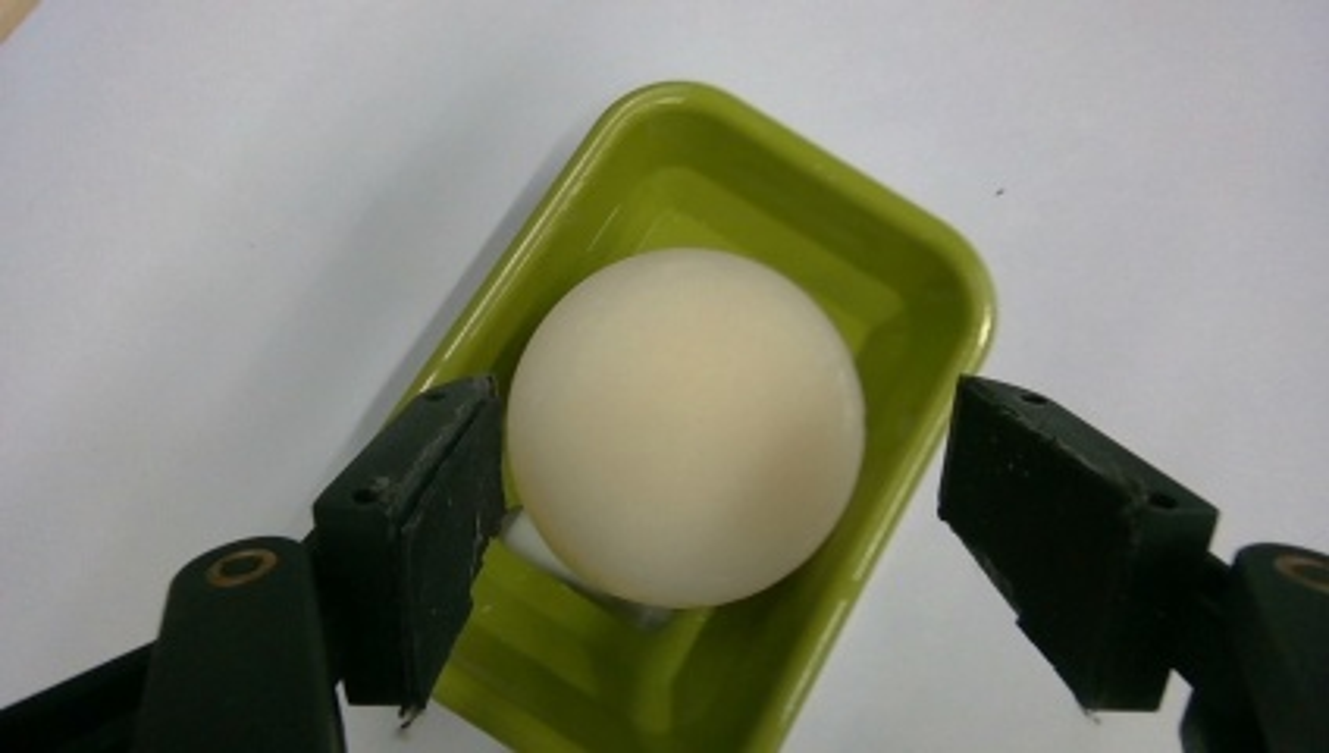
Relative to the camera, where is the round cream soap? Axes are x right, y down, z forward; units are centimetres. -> [0.3, 0.4, 11.9]
